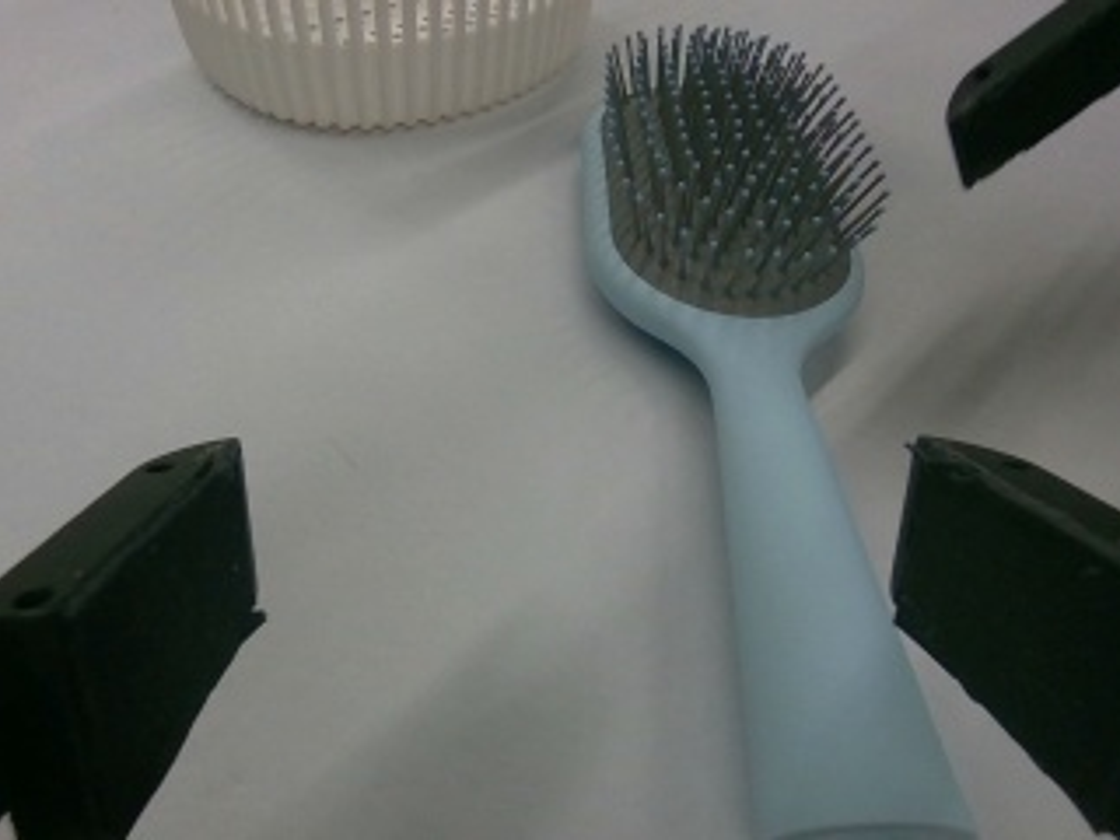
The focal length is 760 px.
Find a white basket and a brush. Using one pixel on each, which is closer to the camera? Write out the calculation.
White basket: at (316, 61), depth: about 22.8 cm
Brush: at (733, 183), depth: about 19.3 cm
Compare the depths: 19.3 < 22.8
Answer: brush
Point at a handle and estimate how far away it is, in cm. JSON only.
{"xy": [852, 778], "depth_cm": 11.2}
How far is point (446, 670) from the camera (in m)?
0.143
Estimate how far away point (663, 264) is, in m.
0.187
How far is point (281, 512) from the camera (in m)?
0.162
